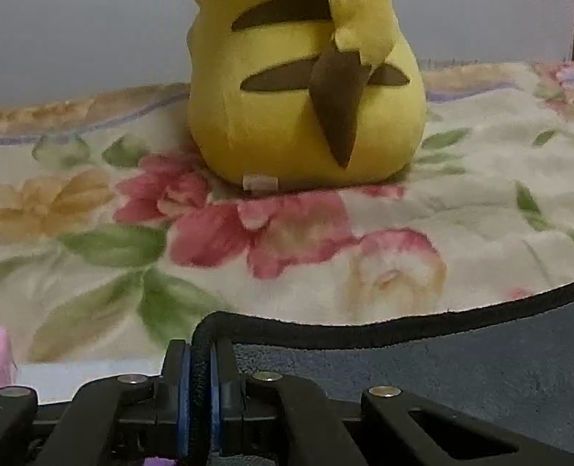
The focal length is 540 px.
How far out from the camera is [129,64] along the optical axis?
138.3 cm

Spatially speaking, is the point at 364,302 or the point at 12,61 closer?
the point at 364,302

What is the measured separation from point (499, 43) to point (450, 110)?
3.750ft

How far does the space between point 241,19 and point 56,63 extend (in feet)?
3.593

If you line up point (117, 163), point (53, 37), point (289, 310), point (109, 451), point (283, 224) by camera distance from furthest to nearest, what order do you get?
point (53, 37) > point (117, 163) > point (283, 224) > point (289, 310) > point (109, 451)

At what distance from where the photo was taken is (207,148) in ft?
1.650

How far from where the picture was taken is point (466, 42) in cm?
159.0

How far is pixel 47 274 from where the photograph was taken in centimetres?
37.6

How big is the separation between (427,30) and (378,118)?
49.52 inches

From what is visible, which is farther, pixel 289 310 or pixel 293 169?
pixel 293 169

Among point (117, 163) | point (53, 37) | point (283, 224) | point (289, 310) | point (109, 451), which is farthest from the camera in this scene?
point (53, 37)

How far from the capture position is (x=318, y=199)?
462 millimetres

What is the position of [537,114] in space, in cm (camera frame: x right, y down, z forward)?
(35.6, -16.2, 68.5)

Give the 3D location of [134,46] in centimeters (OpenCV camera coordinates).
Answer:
(-40.4, -50.9, 136.0)

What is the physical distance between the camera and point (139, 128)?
611 mm

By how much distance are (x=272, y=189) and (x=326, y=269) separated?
0.120m

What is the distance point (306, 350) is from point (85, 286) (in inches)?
9.58

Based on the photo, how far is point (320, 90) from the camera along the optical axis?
1.374 ft

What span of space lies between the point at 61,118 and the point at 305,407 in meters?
0.663

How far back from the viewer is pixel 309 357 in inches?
6.79

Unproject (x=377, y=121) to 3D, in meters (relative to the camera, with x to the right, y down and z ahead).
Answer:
(0.080, -0.096, 0.459)

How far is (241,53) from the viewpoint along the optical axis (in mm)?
452
